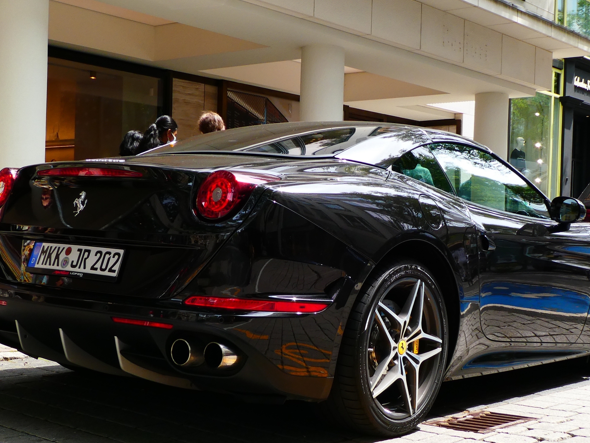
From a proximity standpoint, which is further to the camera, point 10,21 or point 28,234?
point 10,21

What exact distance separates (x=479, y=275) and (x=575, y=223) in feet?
4.77

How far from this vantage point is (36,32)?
28.5ft

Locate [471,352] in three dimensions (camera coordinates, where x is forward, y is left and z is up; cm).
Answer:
(449, -86, -64)

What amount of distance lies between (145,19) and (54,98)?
5.93 feet

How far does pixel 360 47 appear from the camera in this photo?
12463 mm

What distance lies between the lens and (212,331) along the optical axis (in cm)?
341

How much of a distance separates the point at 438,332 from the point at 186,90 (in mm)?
12144

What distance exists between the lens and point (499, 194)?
5021 millimetres

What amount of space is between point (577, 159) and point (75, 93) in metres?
15.6

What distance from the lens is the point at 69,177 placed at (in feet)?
13.0

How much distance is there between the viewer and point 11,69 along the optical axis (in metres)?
8.51

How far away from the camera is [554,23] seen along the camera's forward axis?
15085 millimetres

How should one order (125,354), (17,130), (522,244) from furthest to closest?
(17,130) → (522,244) → (125,354)

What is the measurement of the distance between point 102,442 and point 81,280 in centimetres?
66

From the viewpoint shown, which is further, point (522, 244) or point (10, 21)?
point (10, 21)

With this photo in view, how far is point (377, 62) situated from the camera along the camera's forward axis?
13.6 metres

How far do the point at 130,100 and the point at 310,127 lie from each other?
10780 mm

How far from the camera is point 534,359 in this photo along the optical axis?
5.07 m

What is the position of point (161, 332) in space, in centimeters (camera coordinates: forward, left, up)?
(346, 50, -42)

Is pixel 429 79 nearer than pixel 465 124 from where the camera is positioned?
Yes

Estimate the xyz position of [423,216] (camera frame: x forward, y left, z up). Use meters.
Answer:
(4.17, -0.58, 0.02)

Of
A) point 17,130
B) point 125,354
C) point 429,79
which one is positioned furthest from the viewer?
point 429,79
